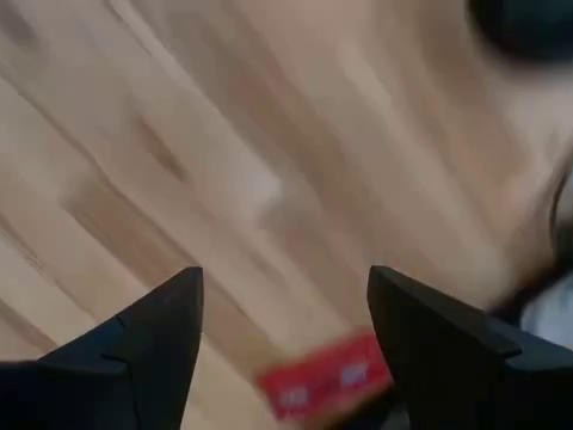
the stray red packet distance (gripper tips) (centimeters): 27.4
